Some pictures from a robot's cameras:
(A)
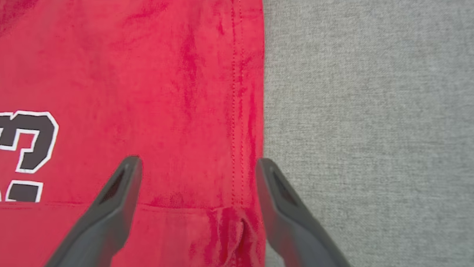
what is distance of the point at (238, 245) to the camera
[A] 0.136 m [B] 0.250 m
[A] 0.136 m

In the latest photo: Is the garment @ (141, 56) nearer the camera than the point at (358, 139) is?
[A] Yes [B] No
[B] No

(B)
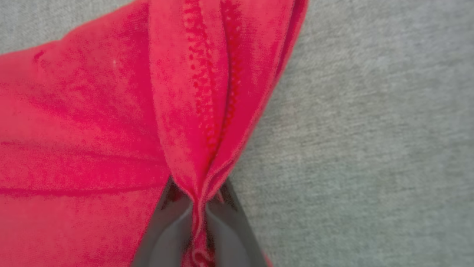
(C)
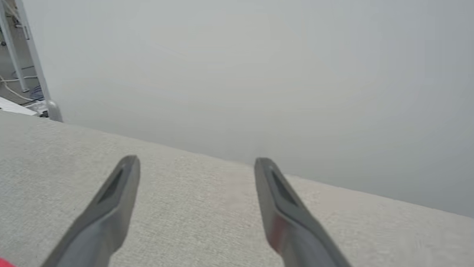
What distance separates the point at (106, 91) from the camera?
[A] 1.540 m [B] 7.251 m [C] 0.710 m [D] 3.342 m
[C] 0.710 m

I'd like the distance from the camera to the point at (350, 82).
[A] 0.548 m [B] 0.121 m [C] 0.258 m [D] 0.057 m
[A] 0.548 m

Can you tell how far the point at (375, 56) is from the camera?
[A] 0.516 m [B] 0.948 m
[A] 0.516 m

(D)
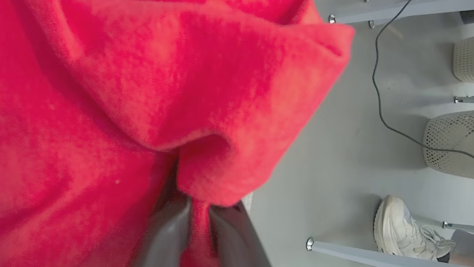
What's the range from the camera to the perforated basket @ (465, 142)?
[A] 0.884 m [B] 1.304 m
[B] 1.304 m

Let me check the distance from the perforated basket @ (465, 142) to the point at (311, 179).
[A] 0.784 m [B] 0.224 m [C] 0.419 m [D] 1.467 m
[A] 0.784 m

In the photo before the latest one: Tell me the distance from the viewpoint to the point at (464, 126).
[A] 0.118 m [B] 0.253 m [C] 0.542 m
[C] 0.542 m

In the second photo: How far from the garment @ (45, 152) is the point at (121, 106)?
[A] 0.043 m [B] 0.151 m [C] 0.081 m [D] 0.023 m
[A] 0.043 m

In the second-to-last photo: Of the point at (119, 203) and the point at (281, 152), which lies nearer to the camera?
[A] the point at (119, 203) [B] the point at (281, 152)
[A] the point at (119, 203)

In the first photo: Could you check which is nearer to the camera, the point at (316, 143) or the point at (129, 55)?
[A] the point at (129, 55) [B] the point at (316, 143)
[B] the point at (316, 143)

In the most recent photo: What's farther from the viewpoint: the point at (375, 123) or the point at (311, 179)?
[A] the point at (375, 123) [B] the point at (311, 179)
[A] the point at (375, 123)

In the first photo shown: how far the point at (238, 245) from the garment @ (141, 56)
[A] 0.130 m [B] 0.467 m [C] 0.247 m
[A] 0.130 m

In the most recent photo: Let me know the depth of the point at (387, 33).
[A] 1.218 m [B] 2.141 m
[A] 1.218 m

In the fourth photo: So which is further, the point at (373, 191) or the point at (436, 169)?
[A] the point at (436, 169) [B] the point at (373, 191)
[A] the point at (436, 169)

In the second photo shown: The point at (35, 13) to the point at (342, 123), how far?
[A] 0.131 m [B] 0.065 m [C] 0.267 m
[A] 0.131 m

